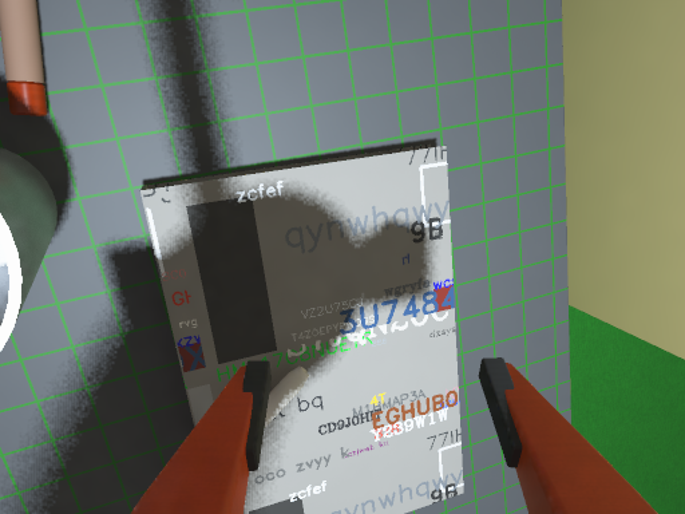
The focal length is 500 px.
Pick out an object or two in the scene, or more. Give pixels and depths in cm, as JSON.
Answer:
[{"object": "plug", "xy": [285, 392], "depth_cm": 26.1}, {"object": "book", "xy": [329, 312], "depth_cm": 26.9}]

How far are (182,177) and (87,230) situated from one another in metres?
0.051

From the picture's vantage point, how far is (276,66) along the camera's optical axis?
0.248m

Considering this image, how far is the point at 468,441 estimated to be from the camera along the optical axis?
0.345m

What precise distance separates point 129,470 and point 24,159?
171 mm

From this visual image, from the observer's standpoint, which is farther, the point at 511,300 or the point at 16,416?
the point at 511,300

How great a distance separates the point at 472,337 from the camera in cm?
32.4

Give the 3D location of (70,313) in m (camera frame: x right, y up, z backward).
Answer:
(-0.134, -0.028, -0.248)

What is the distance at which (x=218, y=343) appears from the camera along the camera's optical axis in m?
0.255

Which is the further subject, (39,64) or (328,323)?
(328,323)

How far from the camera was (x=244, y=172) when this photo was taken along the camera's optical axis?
25.5cm

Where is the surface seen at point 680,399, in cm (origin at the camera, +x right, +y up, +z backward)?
(93.6, -39.5, -139.9)

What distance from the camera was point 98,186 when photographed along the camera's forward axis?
238 mm

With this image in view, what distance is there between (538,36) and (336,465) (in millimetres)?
271

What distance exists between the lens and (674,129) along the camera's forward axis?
50.4 centimetres

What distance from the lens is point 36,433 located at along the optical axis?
258mm

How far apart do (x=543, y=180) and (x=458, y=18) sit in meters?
0.109

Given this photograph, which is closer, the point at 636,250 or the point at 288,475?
the point at 288,475
